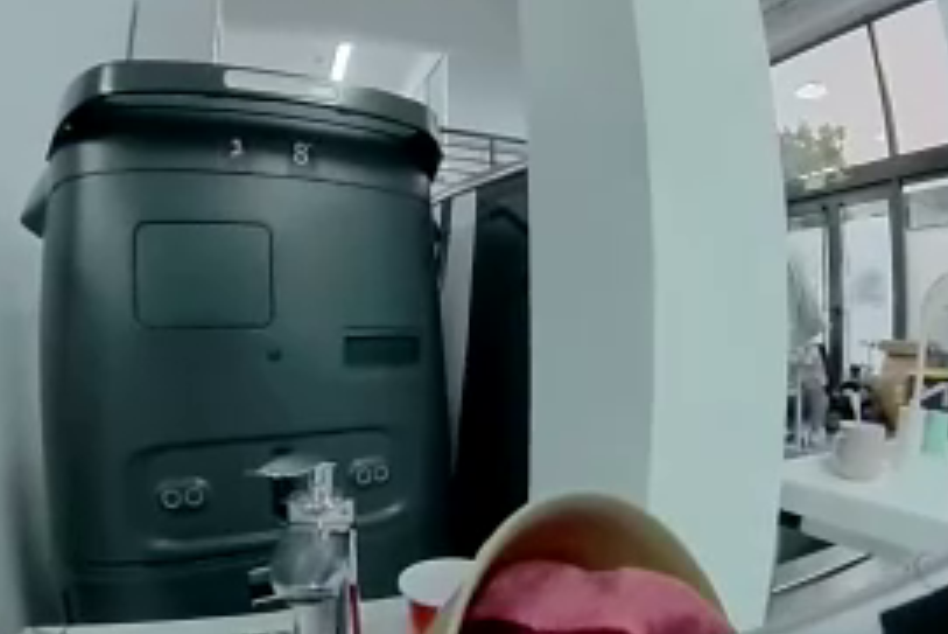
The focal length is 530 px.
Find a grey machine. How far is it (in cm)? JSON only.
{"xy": [236, 232], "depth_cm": 58.1}
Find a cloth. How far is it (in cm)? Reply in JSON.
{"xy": [610, 625], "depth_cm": 10.9}
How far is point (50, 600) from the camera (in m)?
0.80
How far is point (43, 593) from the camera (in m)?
0.77
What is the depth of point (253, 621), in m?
0.36
